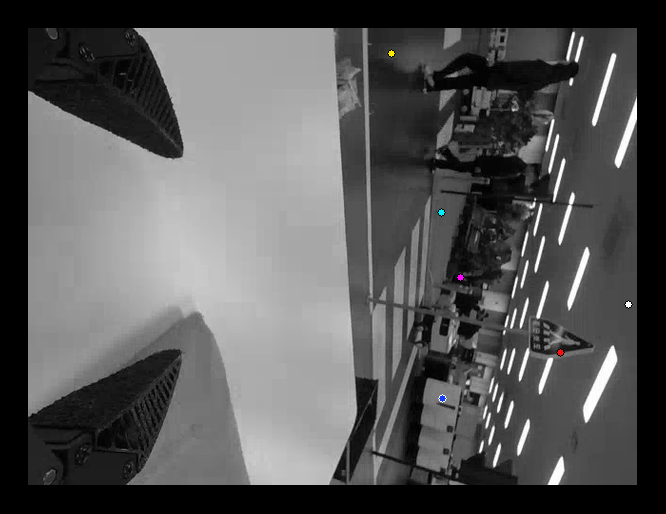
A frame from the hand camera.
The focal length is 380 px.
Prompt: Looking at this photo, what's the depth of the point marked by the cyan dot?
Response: about 25.0 feet

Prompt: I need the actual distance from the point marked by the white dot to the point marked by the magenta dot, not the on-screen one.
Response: about 21.2 feet

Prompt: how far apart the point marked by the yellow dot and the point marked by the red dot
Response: about 9.9 feet

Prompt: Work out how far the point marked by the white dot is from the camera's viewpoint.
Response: about 14.2 feet

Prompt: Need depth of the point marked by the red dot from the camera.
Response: about 10.0 feet

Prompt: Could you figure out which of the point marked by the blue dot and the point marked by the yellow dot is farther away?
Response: the point marked by the blue dot

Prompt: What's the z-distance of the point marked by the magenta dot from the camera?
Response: about 35.4 feet

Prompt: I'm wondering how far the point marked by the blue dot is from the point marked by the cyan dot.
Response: about 13.5 feet

